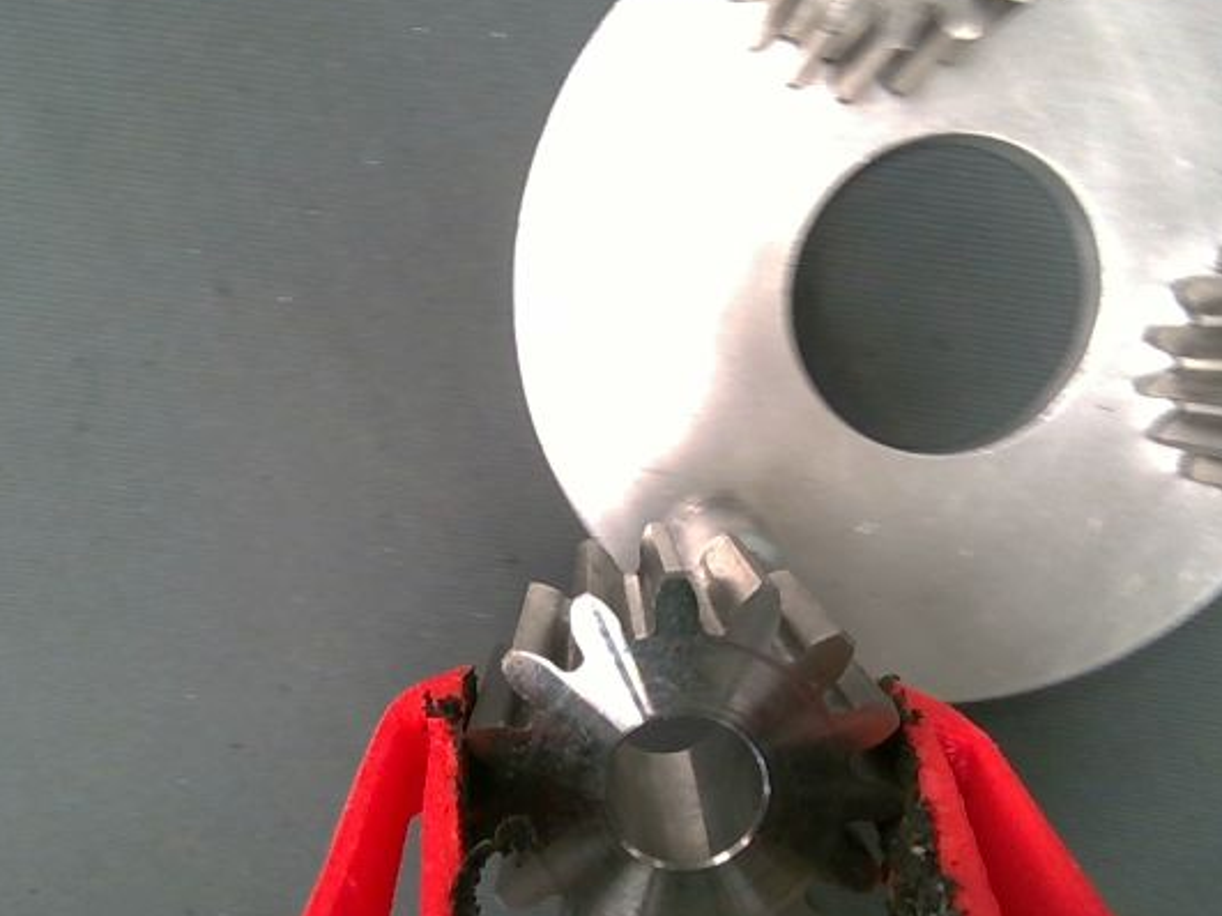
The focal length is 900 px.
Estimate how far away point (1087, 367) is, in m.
0.152
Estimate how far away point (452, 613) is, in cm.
16.6
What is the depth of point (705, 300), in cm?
15.2
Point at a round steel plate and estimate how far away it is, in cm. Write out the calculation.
Position in the image: (755, 387)
Endpoints: (516, 315), (1179, 315)
Apparent size = 1179 - 516 = 663 px
Physical size: about 11.1 cm
Depth = focal length * physical size / apparent size = 900 * 11.1 / 663 = 15.1 cm
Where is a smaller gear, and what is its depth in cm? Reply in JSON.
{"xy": [675, 772], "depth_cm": 8.3}
